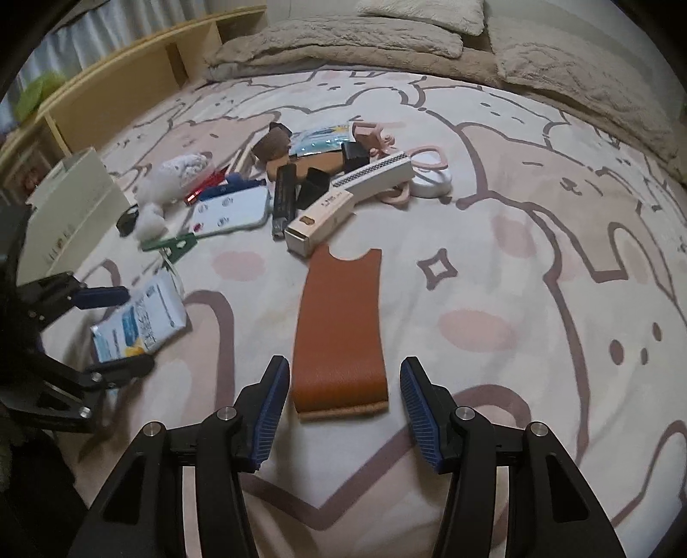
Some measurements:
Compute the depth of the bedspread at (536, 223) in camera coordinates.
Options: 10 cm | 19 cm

19 cm

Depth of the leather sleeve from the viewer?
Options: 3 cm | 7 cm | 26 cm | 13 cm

13 cm

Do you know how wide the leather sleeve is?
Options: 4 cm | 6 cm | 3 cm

4 cm

